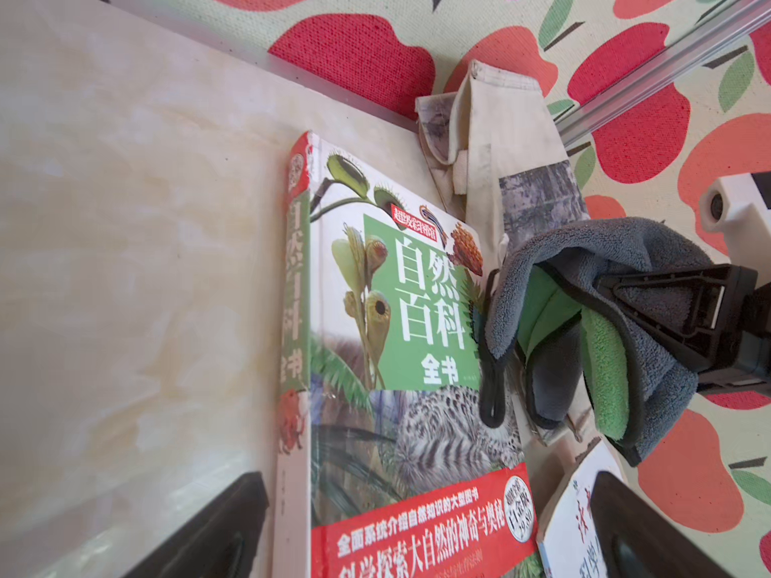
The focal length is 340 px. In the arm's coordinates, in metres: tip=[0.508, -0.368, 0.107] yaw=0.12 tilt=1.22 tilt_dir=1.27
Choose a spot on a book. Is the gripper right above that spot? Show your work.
Book: at (405, 509)
Going straight down, the gripper lands at: (303, 496)
Error right in the image ~ 0.053 m
Error up in the image ~ -0.003 m
Image right, in the arm's axes = (cos(yaw), sin(yaw)) = (cos(0.12), sin(0.12)) = (0.993, 0.120)
Image up, in the arm's axes = (-sin(yaw), cos(yaw)) = (-0.120, 0.993)
Move = error right * image right + error up * image up = 0.053 * (0.993, 0.120) + (-0.003) * (-0.120, 0.993) = (0.053, 0.003) m
Target = tip + move = (0.508, -0.368) + (0.053, 0.003) = (0.561, -0.365) m
Length of the move = sqrt(0.053**2 + 0.003**2) = 0.053 m
Lined up (within 0.02 m)? 0.053 >= 0.02, so no
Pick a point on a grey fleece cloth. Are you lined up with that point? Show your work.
Grey fleece cloth: at (593, 247)
Going straight down, the gripper lands at: (303, 496)
Error right in the image ~ 0.117 m
Error up in the image ~ 0.132 m
Image right, in the arm's axes = (cos(yaw), sin(yaw)) = (cos(0.12), sin(0.12)) = (0.993, 0.120)
Image up, in the arm's axes = (-sin(yaw), cos(yaw)) = (-0.120, 0.993)
Move = error right * image right + error up * image up = 0.117 * (0.993, 0.120) + 0.132 * (-0.120, 0.993) = (0.100, 0.145) m
Target = tip + move = (0.508, -0.368) + (0.100, 0.145) = (0.608, -0.223) m
Length of the move = sqrt(0.100**2 + 0.145**2) = 0.176 m
Lined up (within 0.02 m)? 0.176 >= 0.02, so no
